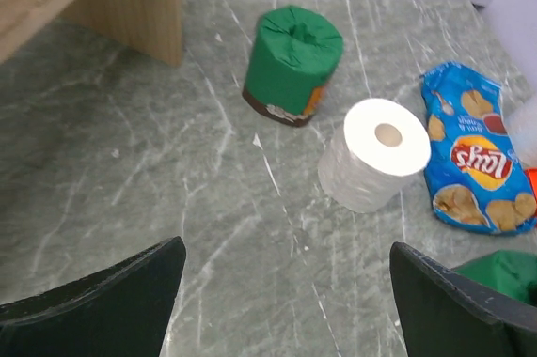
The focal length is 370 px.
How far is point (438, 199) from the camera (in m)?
0.517
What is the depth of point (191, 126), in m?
0.488
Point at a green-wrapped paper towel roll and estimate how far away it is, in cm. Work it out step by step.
Position in the image: (297, 50)
Endpoints: (267, 116), (311, 11)
Size in pixels = √((311 − 267)² + (116 − 11)²) = 114 px
Real size ≈ 14.8 cm
Distance = focal length × real size ÷ size in pixels = 370 × 14.8 ÷ 114 = 48.0 cm
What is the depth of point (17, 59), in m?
0.462
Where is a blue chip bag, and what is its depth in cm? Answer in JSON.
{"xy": [480, 188], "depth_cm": 54.2}
